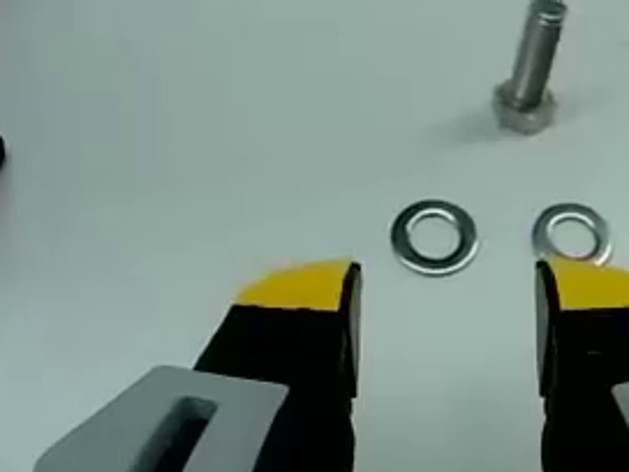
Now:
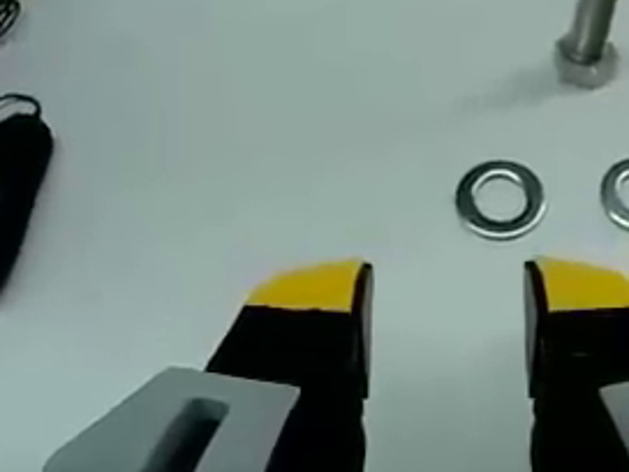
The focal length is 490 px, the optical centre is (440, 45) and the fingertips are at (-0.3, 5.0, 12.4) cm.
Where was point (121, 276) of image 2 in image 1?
[71, 291]
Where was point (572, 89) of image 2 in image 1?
[509, 133]
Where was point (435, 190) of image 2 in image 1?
[372, 226]
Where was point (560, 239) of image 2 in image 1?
[492, 277]
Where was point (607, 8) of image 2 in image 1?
[546, 58]
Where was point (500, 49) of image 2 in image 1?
[441, 92]
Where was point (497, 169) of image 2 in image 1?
[431, 208]
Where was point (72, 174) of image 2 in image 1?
[23, 187]
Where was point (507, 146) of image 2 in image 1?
[442, 187]
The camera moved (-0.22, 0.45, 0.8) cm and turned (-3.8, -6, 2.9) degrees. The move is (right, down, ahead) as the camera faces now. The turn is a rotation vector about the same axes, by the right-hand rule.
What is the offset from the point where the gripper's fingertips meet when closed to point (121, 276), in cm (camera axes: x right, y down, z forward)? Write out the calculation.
In image 1: (71, 291)
Lens distortion: too large to triangulate
Estimated depth ≈ 15.6 cm
Right of the camera ≈ -13.4 cm
Down from the camera ≈ 9.7 cm
Offset = (right, down, depth) - fingertips = (-13.4, 9.7, 15.6) - (-0.3, 5.0, 12.4) = (-13.1, 4.7, 3.2) cm
If I closed now, would that point be between the fingertips? no
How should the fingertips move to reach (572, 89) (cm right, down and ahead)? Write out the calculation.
In image 1: (509, 133)
Lens distortion: small
With the camera's turn undone = (509, 133) rotated by (3.8, 6, -2.9) degrees = (565, 96)
Disparity in x = 565 - 572 = -7 px, too small to triangulate
Estimated depth ≈ 23.3 cm
Right of the camera = (x - centre x) * depth / focal length = (572 - 440) * 23.3 / 490 = 6.3 cm
Down from the camera = (y - centre y) * depth / focal length = (89 - 45) * 23.3 / 490 = 2.1 cm
Offset = (right, down, depth) - fingertips = (6.3, 2.1, 23.3) - (-0.3, 5.0, 12.4) = (6.6, -2.9, 10.9) cm
If I closed now, would that point be between the fingertips? no
